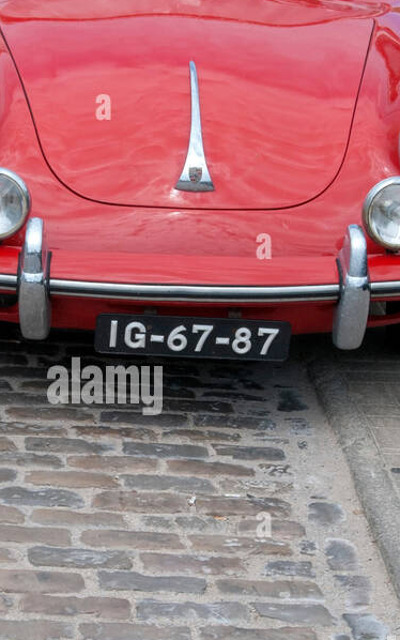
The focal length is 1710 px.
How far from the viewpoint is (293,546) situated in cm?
460

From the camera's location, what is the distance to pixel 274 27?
578cm

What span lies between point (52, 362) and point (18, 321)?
0.62 meters

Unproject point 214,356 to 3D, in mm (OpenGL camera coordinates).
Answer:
(42, -109, -5073)

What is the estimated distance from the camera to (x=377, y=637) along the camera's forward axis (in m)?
4.11

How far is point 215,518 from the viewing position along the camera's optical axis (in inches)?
186

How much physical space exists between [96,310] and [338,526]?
96 centimetres

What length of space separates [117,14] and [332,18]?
0.75m

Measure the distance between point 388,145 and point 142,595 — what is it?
70.4 inches

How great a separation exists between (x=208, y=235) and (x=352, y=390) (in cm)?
96

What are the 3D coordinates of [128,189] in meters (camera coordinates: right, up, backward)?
(-0.21, 0.38, -5.10)

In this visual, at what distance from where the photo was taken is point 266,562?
177 inches

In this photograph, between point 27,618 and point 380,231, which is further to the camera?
point 380,231

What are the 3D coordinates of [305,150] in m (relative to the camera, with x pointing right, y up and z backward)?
(0.32, 0.51, -5.27)

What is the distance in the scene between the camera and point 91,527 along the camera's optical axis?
4.59 m

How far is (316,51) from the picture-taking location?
223 inches

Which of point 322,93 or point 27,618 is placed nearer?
point 27,618

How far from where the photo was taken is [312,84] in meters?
5.49

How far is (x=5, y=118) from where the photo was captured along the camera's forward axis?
526cm

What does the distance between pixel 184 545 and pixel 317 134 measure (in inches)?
57.3
